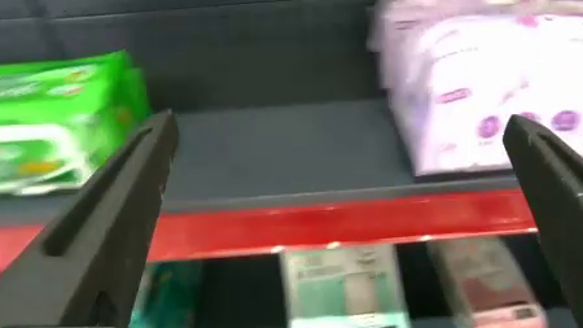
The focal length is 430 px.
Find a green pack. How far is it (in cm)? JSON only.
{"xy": [21, 119], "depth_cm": 30.7}
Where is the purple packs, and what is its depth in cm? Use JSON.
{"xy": [534, 75], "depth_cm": 31.1}
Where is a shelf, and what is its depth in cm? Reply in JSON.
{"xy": [274, 153], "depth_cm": 39.6}
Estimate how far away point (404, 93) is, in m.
0.36
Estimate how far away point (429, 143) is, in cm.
33.0
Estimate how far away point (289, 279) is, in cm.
63.2
